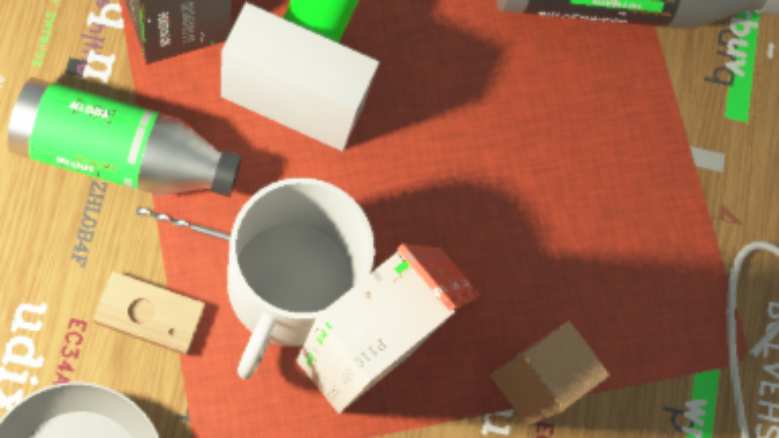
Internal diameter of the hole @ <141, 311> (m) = 0.018
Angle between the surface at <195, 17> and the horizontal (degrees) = 90
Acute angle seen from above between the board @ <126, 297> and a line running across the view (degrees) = 18
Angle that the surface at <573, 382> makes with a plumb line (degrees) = 90
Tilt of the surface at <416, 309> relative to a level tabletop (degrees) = 0
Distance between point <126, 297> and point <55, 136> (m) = 0.116
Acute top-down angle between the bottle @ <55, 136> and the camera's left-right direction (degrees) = 14
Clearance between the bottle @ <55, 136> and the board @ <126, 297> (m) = 0.057
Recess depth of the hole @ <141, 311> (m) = 0.007
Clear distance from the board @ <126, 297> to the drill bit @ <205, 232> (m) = 0.045
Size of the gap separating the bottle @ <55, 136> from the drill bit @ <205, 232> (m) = 0.013
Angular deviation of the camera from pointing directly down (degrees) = 17
